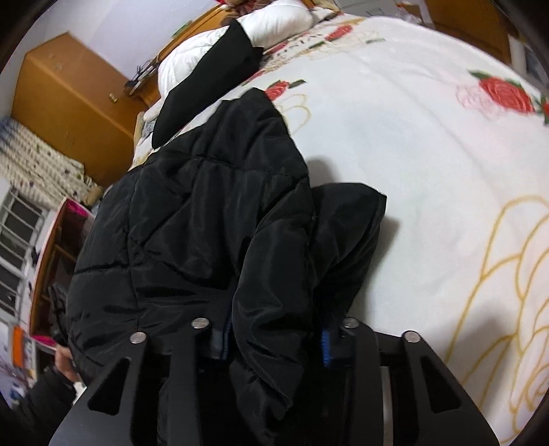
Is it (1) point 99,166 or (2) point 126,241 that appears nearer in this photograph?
(2) point 126,241

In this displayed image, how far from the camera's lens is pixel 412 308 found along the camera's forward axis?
90 millimetres

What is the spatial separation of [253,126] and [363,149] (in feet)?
0.319

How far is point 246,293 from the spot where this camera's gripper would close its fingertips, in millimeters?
45

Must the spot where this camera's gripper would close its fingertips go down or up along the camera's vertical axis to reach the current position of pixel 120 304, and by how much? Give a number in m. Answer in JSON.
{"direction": "down", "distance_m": 0.028}

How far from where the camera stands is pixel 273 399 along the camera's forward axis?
0.201 feet

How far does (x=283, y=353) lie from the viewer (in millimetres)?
72

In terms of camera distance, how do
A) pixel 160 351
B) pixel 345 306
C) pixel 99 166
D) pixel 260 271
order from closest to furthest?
pixel 160 351 < pixel 260 271 < pixel 345 306 < pixel 99 166

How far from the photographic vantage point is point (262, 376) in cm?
6.7

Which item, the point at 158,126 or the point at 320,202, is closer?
the point at 320,202

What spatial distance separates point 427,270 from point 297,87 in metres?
0.344

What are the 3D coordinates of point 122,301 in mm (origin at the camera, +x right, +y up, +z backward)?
(-132, -62, -143)

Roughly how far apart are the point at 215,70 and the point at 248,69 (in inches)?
4.14

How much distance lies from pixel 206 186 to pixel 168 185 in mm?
46

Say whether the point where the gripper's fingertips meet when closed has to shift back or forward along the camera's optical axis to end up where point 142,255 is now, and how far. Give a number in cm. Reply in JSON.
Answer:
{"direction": "forward", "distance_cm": 2.5}

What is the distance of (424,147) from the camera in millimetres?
128

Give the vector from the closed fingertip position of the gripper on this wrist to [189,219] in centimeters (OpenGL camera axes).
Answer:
(-6.5, 4.4, -2.3)

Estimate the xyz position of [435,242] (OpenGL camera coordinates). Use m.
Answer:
(0.097, -0.007, -0.098)

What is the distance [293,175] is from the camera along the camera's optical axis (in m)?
0.123

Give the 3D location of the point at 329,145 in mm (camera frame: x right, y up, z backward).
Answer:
(56, 84, -191)

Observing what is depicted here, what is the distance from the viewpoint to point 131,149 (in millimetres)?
1189

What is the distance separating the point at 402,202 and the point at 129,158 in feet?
5.557

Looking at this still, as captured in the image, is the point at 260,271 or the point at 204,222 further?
the point at 204,222

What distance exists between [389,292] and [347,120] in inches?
7.00

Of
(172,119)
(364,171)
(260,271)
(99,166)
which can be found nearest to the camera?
(260,271)

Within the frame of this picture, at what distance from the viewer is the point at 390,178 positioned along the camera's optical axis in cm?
13.7

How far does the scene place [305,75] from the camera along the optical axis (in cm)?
31.3
